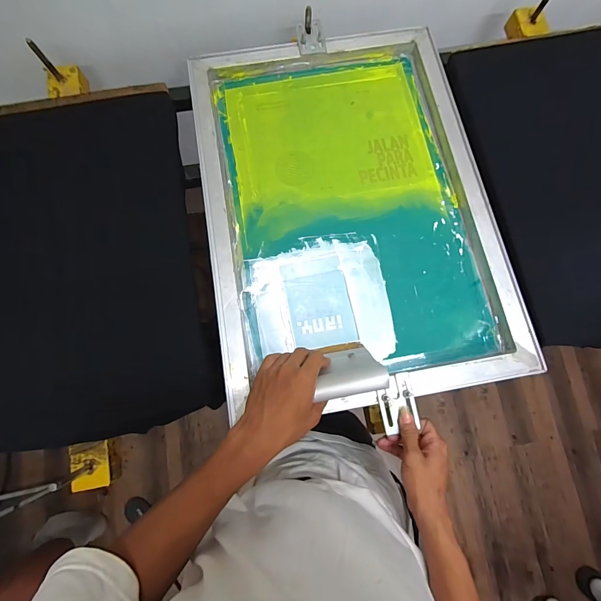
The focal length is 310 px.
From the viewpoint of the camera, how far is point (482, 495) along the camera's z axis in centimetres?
125.7

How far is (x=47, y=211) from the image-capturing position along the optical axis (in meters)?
0.62

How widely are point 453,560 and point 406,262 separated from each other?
1.298 feet

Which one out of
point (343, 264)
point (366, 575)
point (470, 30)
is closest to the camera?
point (366, 575)

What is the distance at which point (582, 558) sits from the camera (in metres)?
1.23

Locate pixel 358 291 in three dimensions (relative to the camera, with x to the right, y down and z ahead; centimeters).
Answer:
(9.4, -1.4, 51.0)

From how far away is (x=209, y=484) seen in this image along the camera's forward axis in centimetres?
31.2

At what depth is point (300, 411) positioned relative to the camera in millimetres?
338

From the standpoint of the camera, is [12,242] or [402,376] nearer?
[402,376]

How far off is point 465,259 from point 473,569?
1.40m

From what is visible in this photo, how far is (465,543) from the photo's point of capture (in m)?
1.23

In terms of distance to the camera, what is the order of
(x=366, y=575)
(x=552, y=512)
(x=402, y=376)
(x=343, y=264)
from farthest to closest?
(x=552, y=512), (x=343, y=264), (x=402, y=376), (x=366, y=575)

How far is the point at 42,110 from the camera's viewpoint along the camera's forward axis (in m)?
0.59

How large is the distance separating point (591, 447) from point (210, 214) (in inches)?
68.51

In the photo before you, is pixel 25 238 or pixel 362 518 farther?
pixel 25 238

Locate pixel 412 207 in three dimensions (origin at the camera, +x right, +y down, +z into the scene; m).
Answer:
(0.194, -0.161, 0.541)

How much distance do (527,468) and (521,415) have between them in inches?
8.33

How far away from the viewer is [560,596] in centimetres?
120.5

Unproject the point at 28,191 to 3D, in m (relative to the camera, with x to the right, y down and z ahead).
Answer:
(-0.538, -0.216, 0.621)

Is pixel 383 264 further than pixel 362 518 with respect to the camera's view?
Yes

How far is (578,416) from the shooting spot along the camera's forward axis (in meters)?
1.32

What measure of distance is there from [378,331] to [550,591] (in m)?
1.53

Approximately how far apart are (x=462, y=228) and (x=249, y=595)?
557mm
